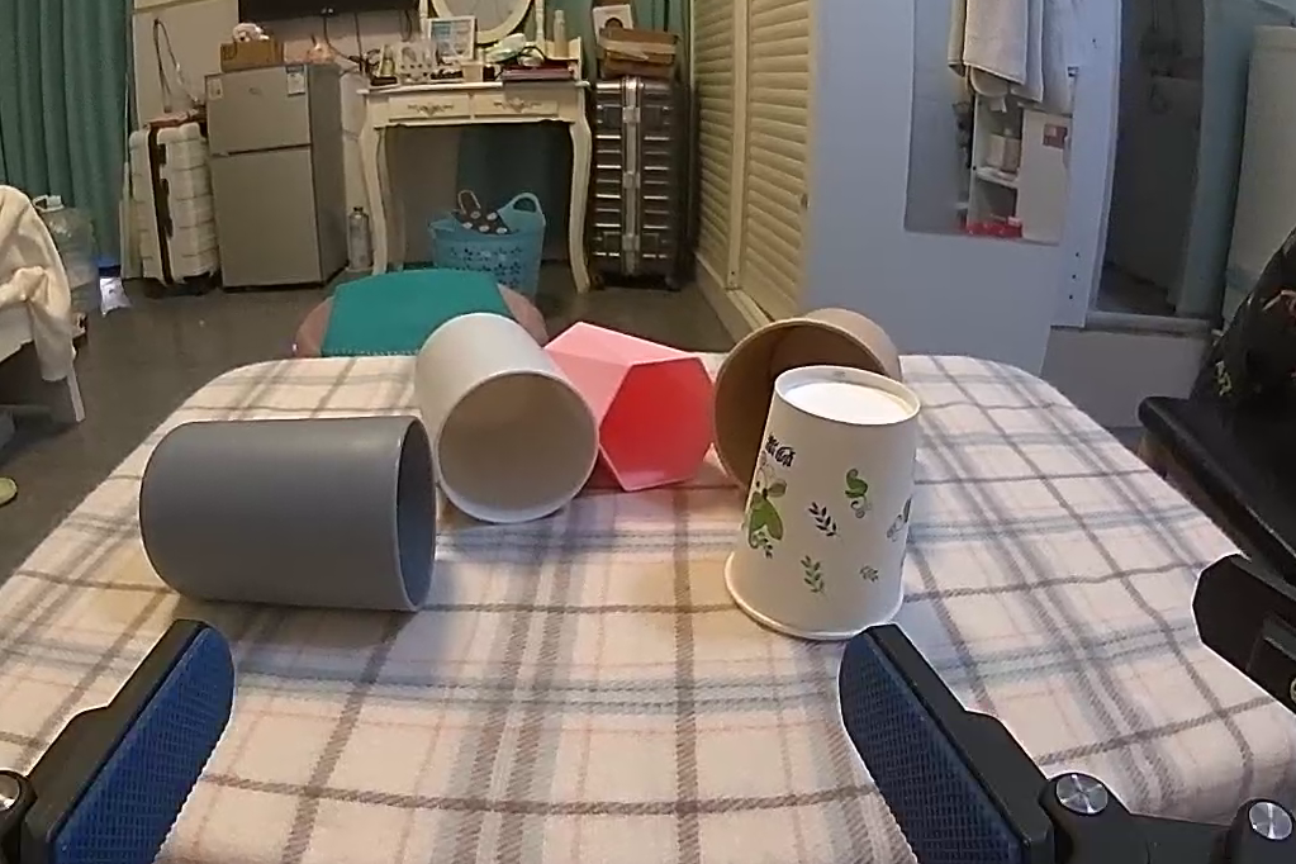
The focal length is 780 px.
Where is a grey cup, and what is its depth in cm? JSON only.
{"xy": [312, 514], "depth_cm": 24.8}
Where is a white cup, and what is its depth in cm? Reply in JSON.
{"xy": [819, 554], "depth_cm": 24.8}
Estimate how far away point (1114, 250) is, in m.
2.287
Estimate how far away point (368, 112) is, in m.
2.387
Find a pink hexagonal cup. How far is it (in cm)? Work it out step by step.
Pixel: (650, 394)
Edges: (595, 417), (706, 369)
Apparent span = sqrt((706 - 595)^2 + (417 - 369)^2) = 121 px
Actual span: about 5.6 cm
Depth = focal length * actual span / apparent span = 780 * 5.6 / 121 = 36.1 cm
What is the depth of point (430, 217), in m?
2.775
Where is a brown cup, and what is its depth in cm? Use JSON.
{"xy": [840, 337], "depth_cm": 31.7}
